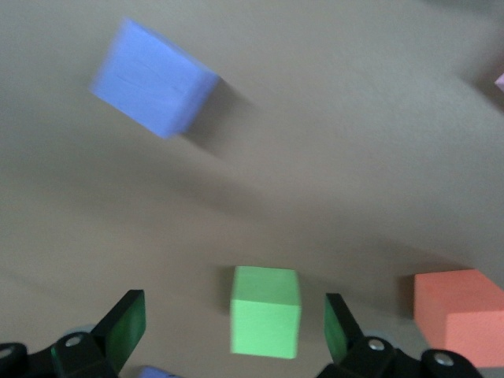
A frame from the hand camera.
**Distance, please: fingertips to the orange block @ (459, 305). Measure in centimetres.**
Around 20.9 centimetres, I'd say.

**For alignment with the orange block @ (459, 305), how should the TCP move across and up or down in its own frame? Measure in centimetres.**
Move 18.4 centimetres right and 4.2 centimetres down.

